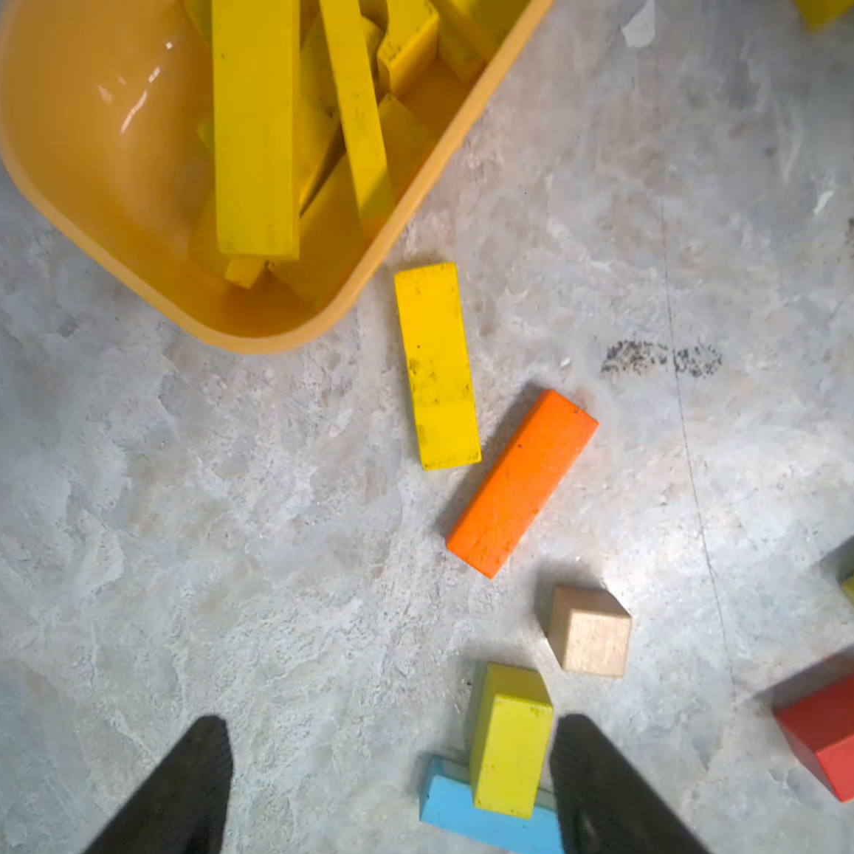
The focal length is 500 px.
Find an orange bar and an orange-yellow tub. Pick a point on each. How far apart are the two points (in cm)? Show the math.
Orange bar: pixel (558, 429), depth ≈ 23.6 cm
Orange-yellow tub: pixel (100, 69), depth ≈ 21.9 cm
Offset across the image ≈ 25.5 cm
Depth offset = 23.6 - 21.9 = 1.7 cm
Straight-line distance = sqrt(offset across the image^2 + depth offset^2) = sqrt(25.5^2 + 1.7^2) = 25.6 cm
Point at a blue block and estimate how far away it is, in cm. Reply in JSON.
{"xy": [528, 838], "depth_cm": 26.0}
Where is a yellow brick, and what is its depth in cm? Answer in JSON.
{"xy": [514, 714], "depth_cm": 23.8}
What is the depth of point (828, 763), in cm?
23.0
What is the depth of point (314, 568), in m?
0.268
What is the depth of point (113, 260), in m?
0.191
